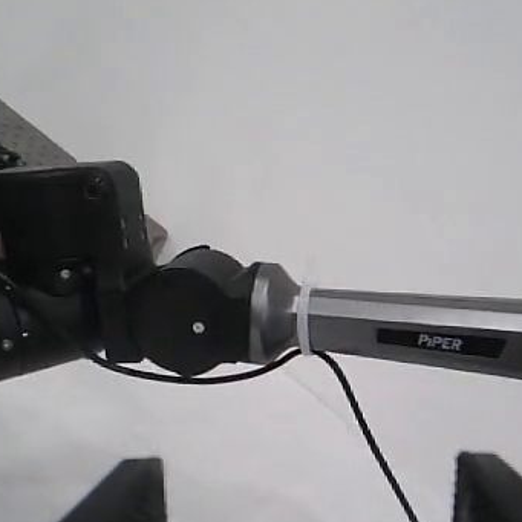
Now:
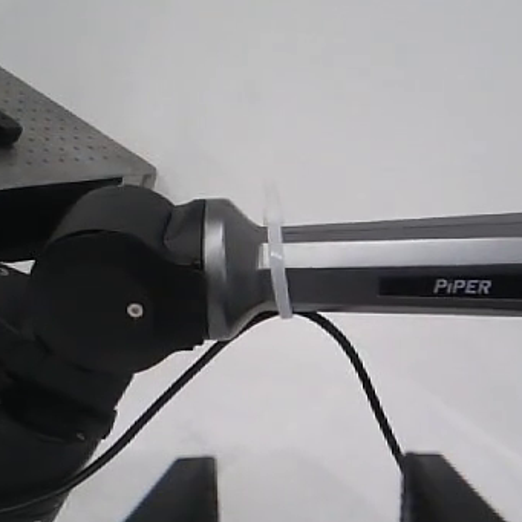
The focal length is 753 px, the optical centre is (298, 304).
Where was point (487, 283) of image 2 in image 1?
moved
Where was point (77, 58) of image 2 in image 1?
[102, 119]
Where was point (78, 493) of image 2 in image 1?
out of view
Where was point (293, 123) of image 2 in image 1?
[307, 202]
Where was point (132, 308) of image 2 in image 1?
moved
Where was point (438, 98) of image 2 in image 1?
[449, 195]
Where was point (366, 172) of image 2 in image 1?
[374, 256]
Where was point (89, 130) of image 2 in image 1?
hidden
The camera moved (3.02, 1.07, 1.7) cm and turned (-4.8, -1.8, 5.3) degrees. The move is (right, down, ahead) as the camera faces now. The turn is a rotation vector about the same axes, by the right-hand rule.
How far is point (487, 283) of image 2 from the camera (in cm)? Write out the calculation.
In image 1: it moved, so can't triangulate
Estimated depth ~ 27.8 cm
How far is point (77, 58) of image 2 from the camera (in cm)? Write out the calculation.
In image 1: (102, 119)
Lens distortion: small
With the camera's turn undone = (102, 119) rotated by (4.8, 1.8, -5.3) degrees = (103, 71)
Shift in x = 103 - 77 = 26 px
Pixels from centre = 103 - 298 = -195 px
Depth = (focal length * move right - pixels from centre * move ahead) / shift = (753 * 3.02 - (-195) * 1.7) / 26 = (2274.06 - (-331.5)) / 26 = 2605.56 / 26 = 100.2 cm
